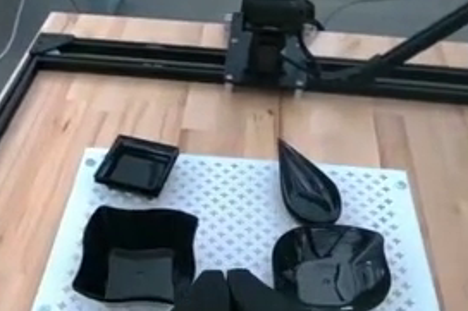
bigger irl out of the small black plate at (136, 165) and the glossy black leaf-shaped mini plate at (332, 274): the glossy black leaf-shaped mini plate
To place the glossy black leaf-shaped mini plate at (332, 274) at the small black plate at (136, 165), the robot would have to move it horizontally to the left in the image.
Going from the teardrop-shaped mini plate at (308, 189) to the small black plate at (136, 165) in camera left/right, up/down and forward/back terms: 15 centimetres to the left, 2 centimetres up and 3 centimetres forward.
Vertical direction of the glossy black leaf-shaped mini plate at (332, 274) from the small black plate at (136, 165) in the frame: down
